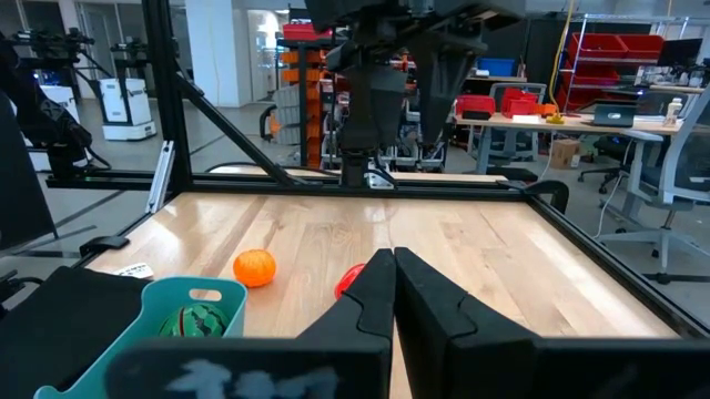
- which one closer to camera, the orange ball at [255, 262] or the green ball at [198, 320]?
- The green ball.
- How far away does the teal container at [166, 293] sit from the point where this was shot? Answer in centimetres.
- 35.8 centimetres.
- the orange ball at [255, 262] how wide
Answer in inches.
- 2.0 inches.
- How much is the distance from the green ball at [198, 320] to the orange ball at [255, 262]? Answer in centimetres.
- 14.2 centimetres.
